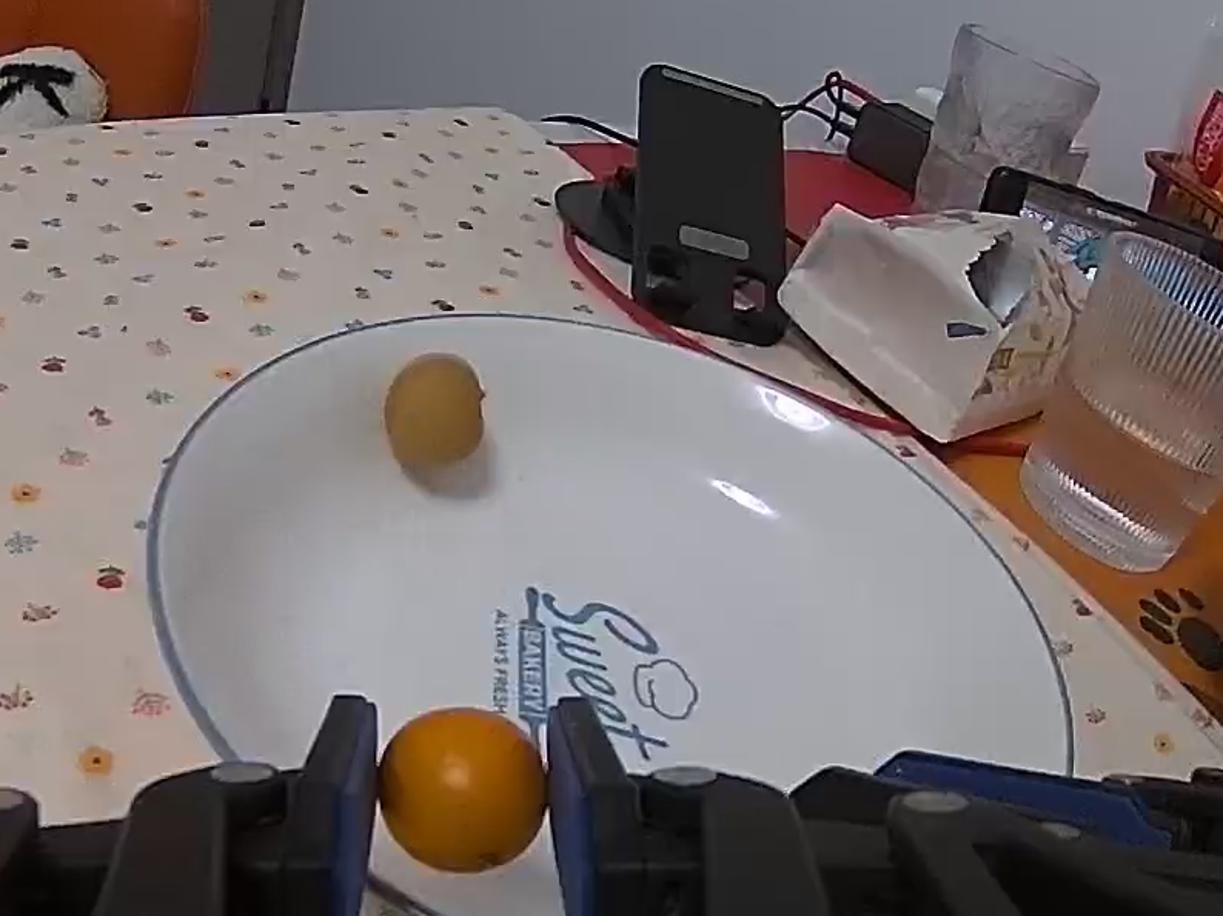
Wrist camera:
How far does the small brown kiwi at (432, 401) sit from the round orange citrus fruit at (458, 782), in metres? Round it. The distance of the round orange citrus fruit at (458, 782) from the small brown kiwi at (432, 401) is about 0.16m.
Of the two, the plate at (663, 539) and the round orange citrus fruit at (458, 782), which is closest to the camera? Of the plate at (663, 539) and the round orange citrus fruit at (458, 782), the shallower in depth is the round orange citrus fruit.
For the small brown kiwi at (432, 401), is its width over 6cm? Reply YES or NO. NO
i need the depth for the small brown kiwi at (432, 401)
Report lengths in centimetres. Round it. The depth of the small brown kiwi at (432, 401) is 29cm.
